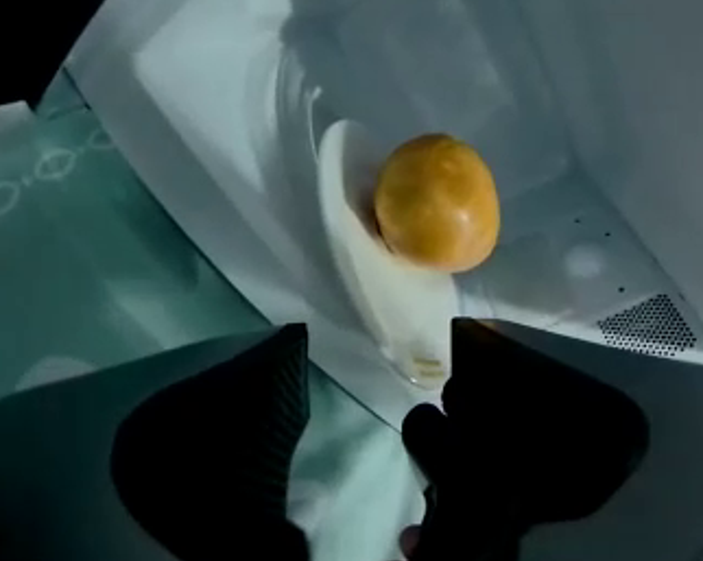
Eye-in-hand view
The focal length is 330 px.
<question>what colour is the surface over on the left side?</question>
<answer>teal green</answer>
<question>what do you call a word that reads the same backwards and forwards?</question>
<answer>it's called a palindrome, like "level".</answer>
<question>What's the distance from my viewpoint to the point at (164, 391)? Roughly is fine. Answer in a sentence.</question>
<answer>The depth of the point at (164, 391) is 0.06 m.</answer>
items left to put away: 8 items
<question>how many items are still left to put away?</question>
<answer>8 items</answer>
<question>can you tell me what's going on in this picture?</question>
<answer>a black gripper is reaching toward a round, golden-orange thing on a white dish inside a pale box-like space with small vent holes, next to a green patterned surface.</answer>
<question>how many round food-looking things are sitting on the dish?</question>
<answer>just one</answer>
